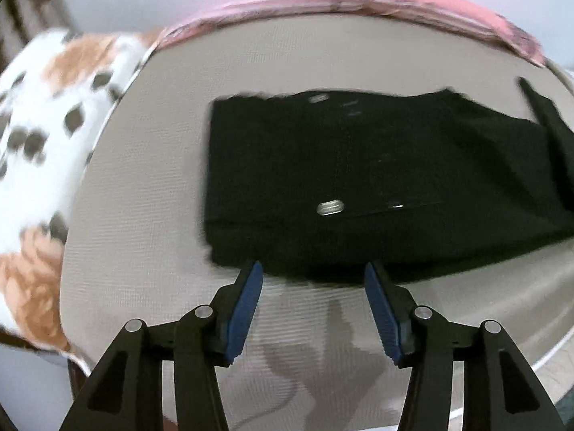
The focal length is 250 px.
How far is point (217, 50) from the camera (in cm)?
35.3
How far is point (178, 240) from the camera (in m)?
0.204
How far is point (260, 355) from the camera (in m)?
0.160
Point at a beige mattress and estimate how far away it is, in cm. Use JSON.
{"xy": [150, 209], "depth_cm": 21.8}
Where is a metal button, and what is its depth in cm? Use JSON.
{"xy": [331, 207], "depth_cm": 17.4}
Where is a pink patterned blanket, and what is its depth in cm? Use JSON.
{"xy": [351, 0], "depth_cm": 36.9}
